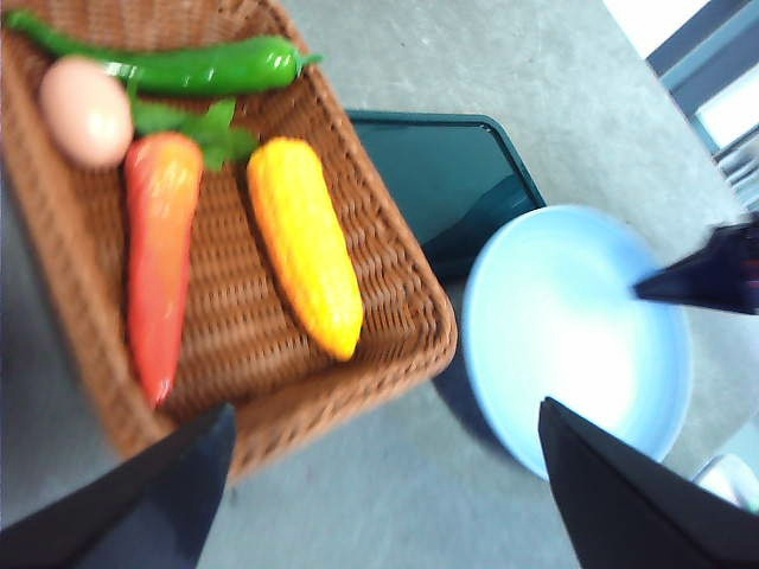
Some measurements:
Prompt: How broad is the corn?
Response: About 4.7 cm

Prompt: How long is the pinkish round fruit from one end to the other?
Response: About 6.1 cm

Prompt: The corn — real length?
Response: About 14.3 cm

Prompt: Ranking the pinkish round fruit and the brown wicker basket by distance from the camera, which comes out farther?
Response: The brown wicker basket

